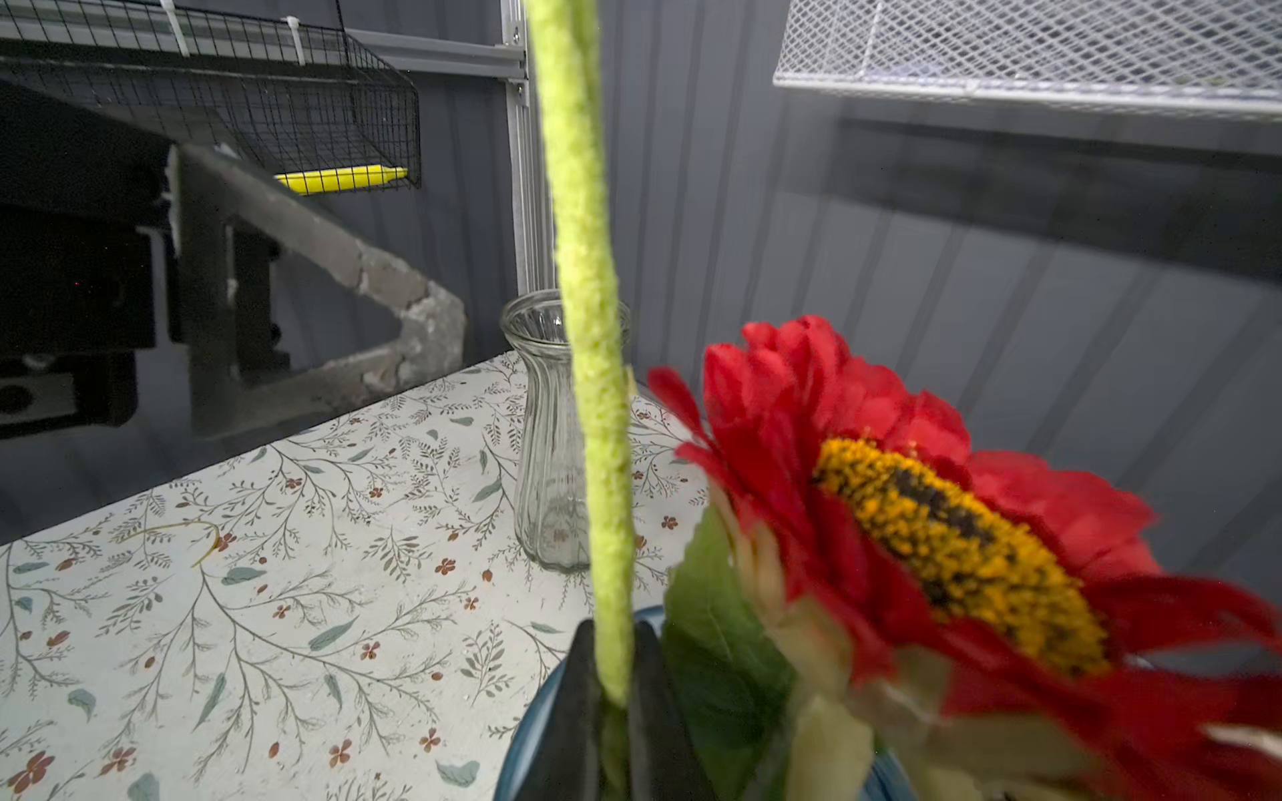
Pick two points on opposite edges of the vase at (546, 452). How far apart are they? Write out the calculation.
Physical span ≈ 22.1 cm
Edges: (535, 292), (555, 569)
Span in the image = sqrt((555 - 535)^2 + (569 - 292)^2) = 278 px
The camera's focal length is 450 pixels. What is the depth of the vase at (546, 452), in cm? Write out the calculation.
Distance = focal length * physical span / span in the image = 450 * 22.1 / 278 = 35.8 cm
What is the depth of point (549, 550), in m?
0.39
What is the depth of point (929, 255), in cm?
38.5
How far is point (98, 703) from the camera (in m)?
0.30
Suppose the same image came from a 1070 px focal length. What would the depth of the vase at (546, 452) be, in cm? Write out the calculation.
Distance = focal length * physical span / span in the image = 1070 * 22.1 / 278 = 85.1 cm
